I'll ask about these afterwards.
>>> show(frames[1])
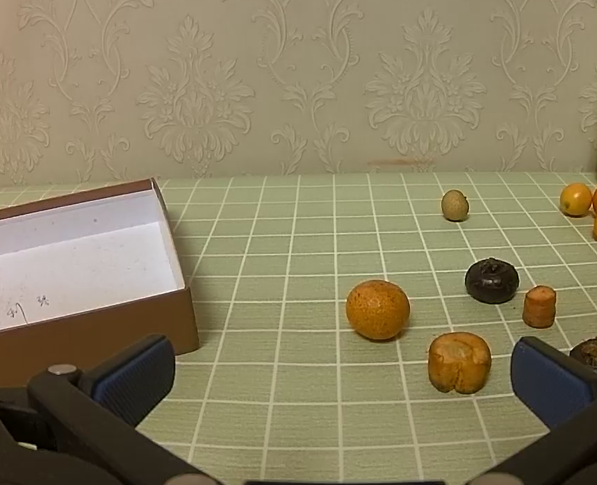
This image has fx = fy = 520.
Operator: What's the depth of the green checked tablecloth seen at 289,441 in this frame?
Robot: ~0.249 m
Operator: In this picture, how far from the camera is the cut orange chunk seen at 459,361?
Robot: ~0.267 m
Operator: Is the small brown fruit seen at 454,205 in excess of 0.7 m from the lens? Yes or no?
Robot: no
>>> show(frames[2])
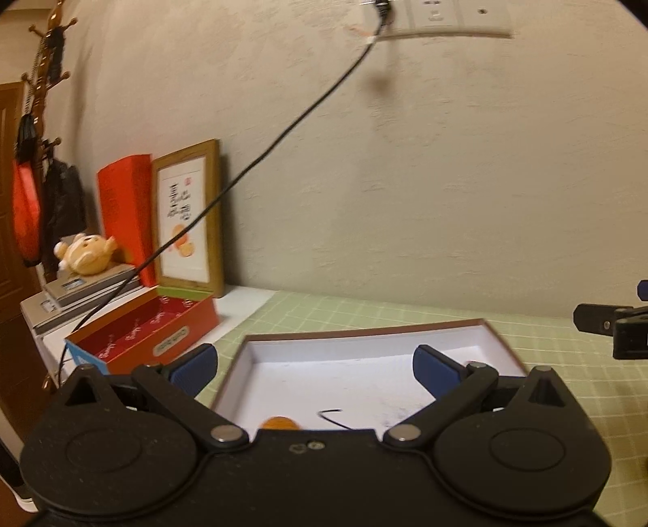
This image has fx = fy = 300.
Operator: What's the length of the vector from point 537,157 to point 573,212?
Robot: ~0.110 m
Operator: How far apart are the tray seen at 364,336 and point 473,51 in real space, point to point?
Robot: ~0.489 m
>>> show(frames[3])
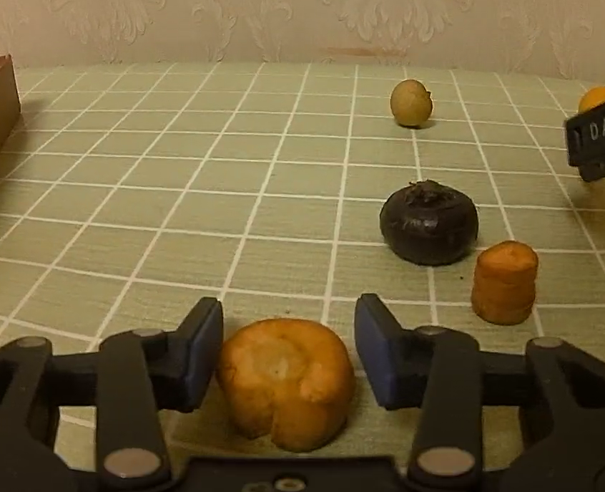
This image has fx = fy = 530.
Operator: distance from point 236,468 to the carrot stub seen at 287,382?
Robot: ~0.062 m
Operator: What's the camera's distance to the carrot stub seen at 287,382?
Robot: ~0.127 m
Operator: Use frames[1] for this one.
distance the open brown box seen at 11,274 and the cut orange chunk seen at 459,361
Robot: ~0.371 m
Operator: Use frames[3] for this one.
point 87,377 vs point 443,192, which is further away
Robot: point 443,192
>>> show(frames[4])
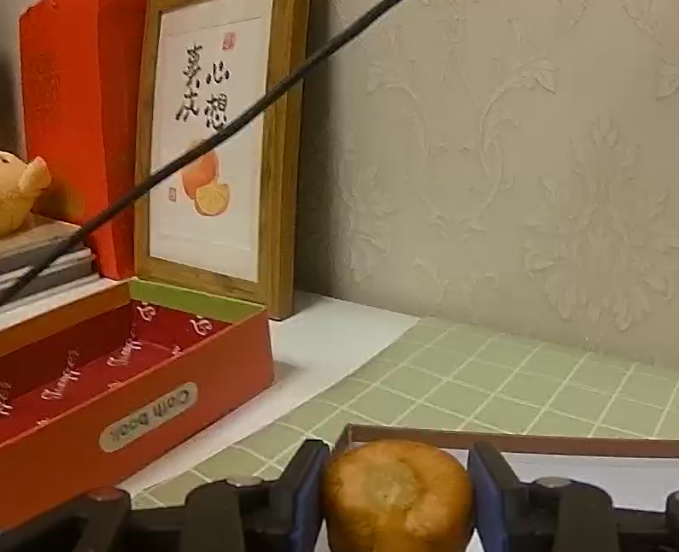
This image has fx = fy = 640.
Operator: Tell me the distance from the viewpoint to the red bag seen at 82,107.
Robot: ~0.711 m
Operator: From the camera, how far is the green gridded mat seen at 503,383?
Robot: ~0.425 m
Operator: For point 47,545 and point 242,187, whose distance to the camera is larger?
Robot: point 242,187
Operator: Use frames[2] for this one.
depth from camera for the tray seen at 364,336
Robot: ~0.380 m
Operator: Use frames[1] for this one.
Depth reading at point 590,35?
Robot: ~0.506 m
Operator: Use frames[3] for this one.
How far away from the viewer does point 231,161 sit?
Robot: ~0.276 m
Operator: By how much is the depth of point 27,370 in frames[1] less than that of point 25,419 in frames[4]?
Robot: 0.148 m
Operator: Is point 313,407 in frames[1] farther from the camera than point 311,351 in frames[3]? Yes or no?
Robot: yes
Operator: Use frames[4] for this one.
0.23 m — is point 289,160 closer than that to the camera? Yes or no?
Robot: no
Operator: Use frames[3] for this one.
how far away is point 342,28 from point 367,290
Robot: ~0.302 m
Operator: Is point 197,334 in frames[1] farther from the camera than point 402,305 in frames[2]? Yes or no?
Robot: no
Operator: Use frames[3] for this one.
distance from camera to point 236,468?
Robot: ~0.065 m
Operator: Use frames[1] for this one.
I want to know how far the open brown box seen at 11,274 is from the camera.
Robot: ~0.409 m
